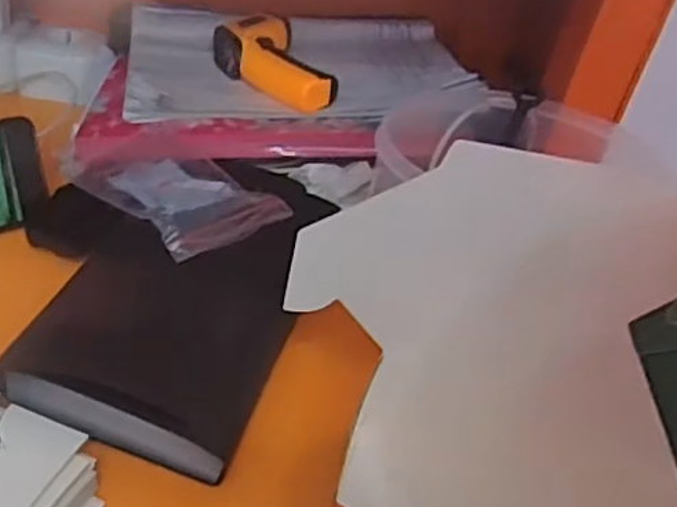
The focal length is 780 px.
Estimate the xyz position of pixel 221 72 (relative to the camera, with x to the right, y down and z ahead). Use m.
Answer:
(-0.104, -0.158, 0.680)

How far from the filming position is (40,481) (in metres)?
0.360

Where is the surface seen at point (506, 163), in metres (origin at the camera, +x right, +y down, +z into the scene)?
(0.070, -0.039, 0.364)

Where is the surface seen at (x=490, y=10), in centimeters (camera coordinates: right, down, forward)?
(12.9, -21.7, 74.8)

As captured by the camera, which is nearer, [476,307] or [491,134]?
[476,307]

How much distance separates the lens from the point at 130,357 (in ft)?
1.404

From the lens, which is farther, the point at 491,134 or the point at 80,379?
the point at 491,134

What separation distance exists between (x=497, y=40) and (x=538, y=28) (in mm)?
43

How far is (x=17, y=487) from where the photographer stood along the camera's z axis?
354 mm

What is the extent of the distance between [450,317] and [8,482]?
231 mm

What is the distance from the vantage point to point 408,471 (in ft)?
1.371

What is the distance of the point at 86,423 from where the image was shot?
398mm

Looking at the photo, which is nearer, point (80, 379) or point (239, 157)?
point (80, 379)

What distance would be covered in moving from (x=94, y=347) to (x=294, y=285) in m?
0.123

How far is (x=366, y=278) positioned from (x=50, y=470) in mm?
185

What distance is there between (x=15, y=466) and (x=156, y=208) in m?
0.207

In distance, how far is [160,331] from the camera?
0.438 metres

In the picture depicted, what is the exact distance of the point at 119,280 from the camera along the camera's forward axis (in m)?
0.468

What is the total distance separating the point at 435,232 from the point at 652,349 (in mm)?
134

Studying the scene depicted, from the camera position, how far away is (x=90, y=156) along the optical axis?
57.4 cm

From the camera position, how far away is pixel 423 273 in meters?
0.395
